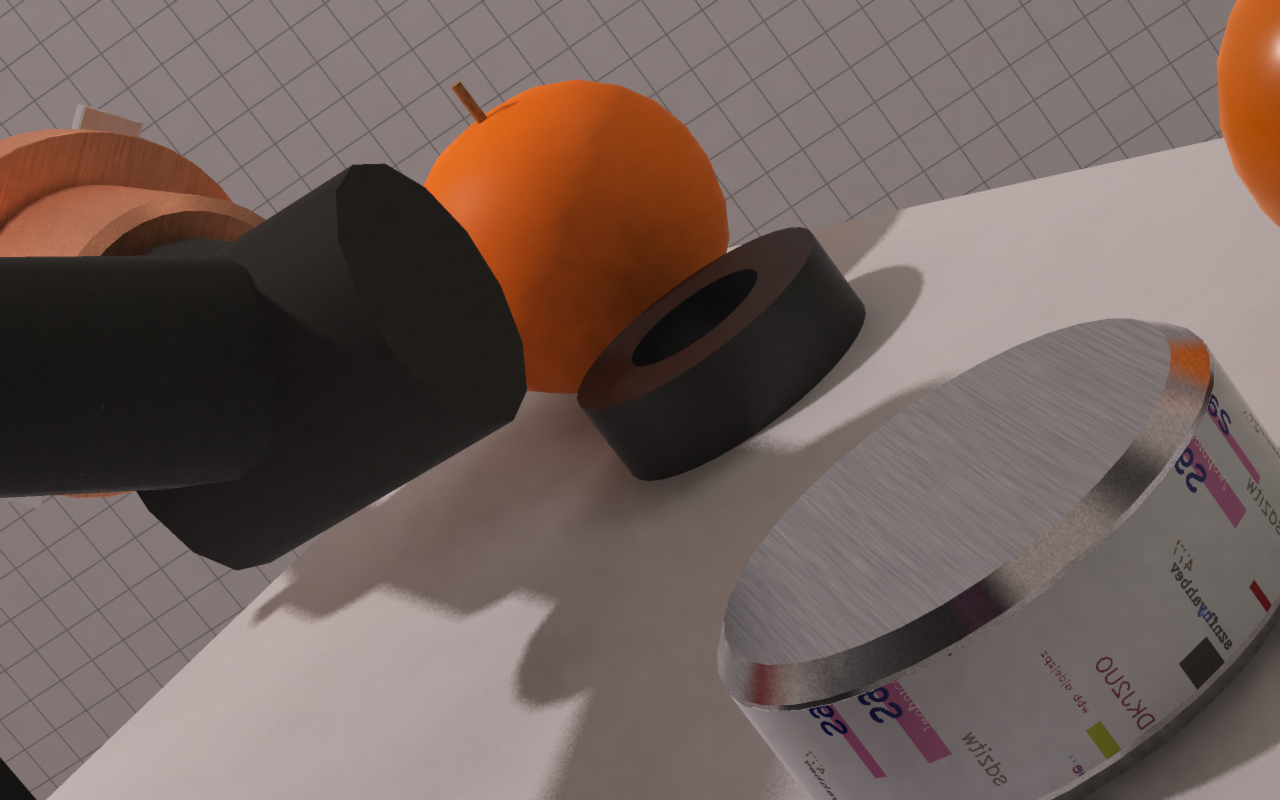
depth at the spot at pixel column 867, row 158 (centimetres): 292
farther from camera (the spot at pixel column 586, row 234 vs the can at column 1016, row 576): spot at pixel column 586, row 234
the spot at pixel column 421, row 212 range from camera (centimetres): 63
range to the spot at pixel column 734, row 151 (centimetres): 292
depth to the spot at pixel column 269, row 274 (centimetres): 61
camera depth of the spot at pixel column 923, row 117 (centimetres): 290
